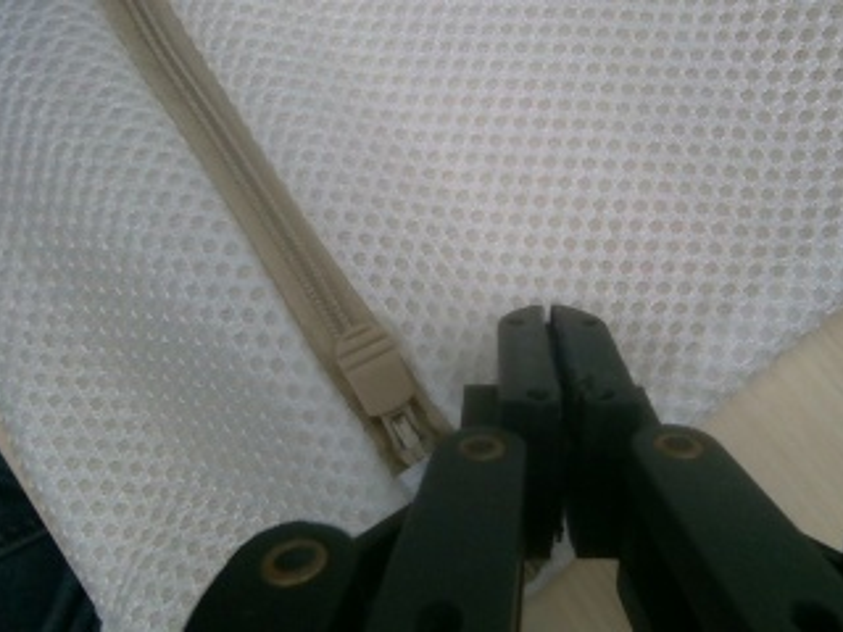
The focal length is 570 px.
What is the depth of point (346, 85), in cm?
12.2
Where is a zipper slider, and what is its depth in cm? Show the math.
Pixel: (370, 359)
Endpoints: (353, 328), (421, 459)
Apparent size = √((421 − 353)² + (459 − 328)²) = 148 px
Real size ≈ 2.5 cm
Distance from the camera = focal length × real size / apparent size = 570 × 2.5 / 148 = 9.6 cm
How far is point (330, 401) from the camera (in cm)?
9.8
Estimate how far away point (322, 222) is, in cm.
10.9
